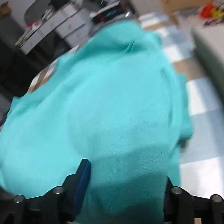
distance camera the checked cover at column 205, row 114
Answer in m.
Approximately 0.144 meters

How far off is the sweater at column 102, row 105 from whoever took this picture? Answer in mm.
Approximately 134 millimeters

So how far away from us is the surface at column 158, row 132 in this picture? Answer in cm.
Approximately 9.3 centimeters

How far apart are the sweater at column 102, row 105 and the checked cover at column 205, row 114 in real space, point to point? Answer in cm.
Approximately 12.2 centimeters

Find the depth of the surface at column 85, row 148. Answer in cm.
Approximately 12.2 centimeters

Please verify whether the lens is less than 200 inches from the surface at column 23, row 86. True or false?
True

